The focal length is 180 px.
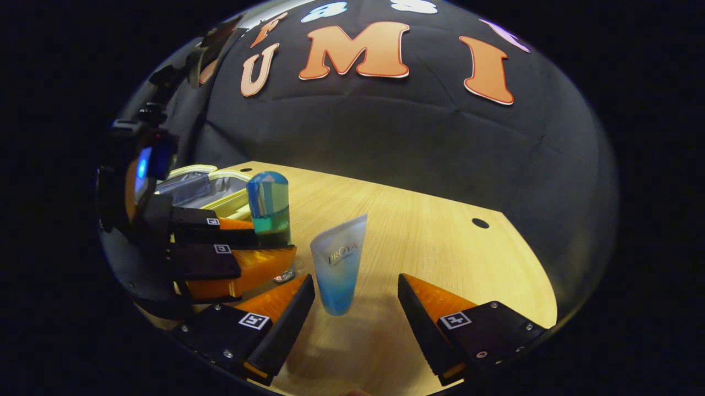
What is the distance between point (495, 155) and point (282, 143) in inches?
29.62

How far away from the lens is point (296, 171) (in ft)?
2.110

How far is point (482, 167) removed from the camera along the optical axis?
41.2cm

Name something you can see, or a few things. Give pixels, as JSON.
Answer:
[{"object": "tube", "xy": [336, 270]}]

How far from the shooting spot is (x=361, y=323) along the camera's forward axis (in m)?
0.146

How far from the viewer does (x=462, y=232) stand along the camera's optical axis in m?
0.340

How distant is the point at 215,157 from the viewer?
0.756 m

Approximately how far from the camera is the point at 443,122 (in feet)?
1.287

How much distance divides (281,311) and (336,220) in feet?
0.875

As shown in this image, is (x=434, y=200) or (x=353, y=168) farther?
(x=353, y=168)

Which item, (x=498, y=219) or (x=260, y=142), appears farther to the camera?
(x=260, y=142)

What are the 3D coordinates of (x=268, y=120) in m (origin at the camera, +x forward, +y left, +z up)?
(0.586, 0.348, 0.376)

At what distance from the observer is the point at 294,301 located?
99 millimetres

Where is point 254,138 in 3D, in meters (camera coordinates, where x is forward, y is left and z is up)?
(0.664, 0.455, 0.328)

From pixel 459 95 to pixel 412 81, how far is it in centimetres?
13.4

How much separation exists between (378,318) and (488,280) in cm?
20.0

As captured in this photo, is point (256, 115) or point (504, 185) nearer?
point (504, 185)

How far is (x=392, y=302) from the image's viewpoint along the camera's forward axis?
17.6 cm
